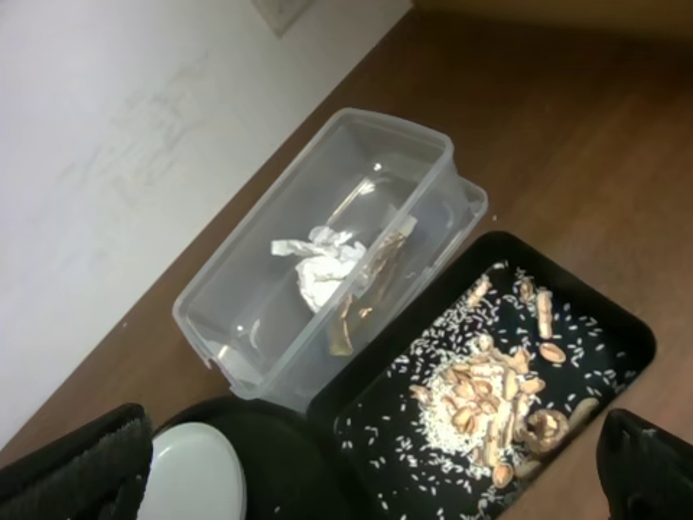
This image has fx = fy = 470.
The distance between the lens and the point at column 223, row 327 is 0.579m.
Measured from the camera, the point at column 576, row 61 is 0.573m away.
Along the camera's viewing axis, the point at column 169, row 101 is 0.659m out.
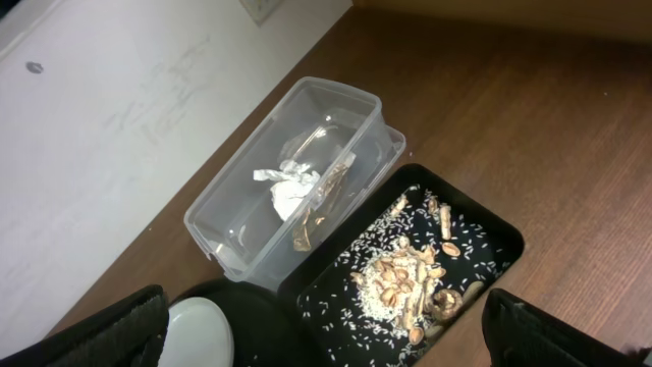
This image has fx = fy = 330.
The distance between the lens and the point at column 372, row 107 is 0.477m.
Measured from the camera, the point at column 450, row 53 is 0.596m away.
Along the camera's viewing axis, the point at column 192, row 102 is 0.684m out.
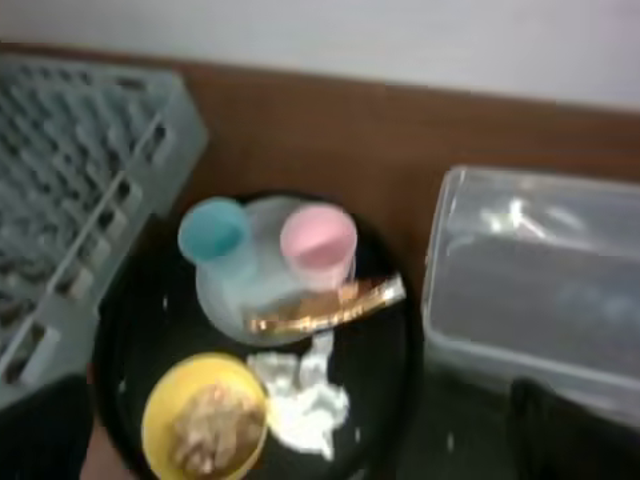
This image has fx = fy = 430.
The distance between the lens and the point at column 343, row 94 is 0.654m.
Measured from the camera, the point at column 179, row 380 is 0.428m away.
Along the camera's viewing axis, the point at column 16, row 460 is 0.068m out.
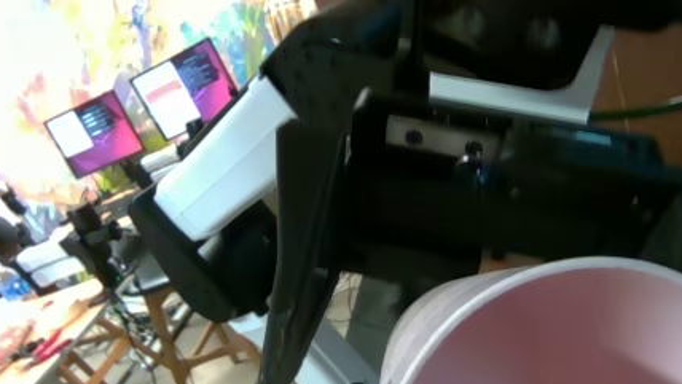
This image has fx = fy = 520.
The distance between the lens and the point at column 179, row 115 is 2.582m.
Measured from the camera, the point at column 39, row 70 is 2.828m away.
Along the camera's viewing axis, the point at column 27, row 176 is 3.127m out.
